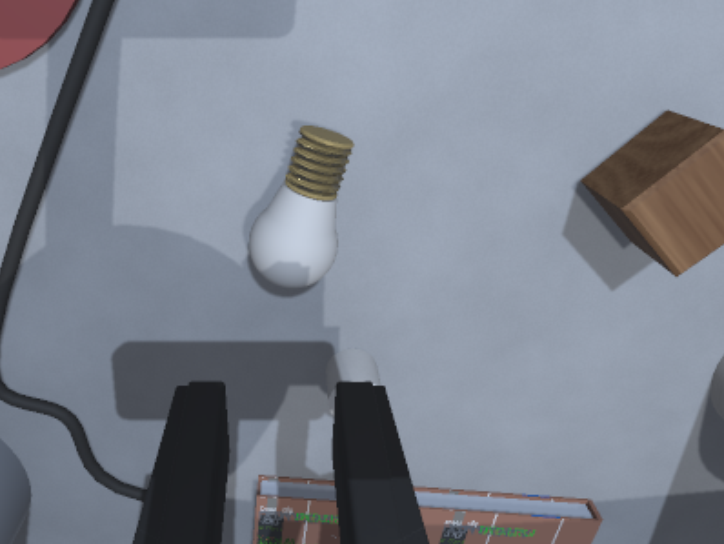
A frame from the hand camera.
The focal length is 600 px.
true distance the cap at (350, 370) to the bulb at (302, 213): 6.4 centimetres
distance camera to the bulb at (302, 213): 17.3 centimetres
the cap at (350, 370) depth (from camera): 21.0 centimetres
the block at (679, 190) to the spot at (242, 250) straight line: 12.9 centimetres
